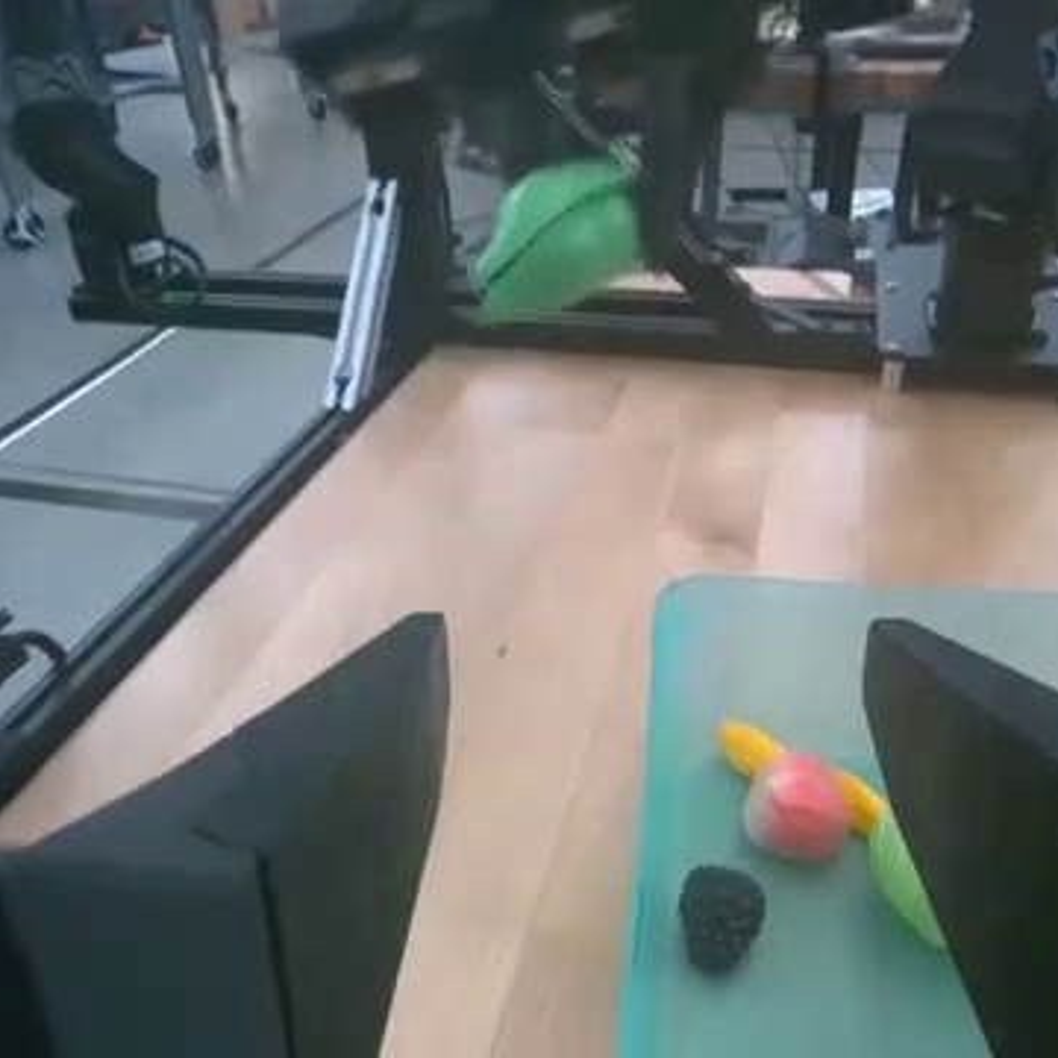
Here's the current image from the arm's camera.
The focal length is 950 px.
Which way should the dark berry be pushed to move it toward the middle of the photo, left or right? left
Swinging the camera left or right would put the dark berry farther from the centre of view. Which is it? left
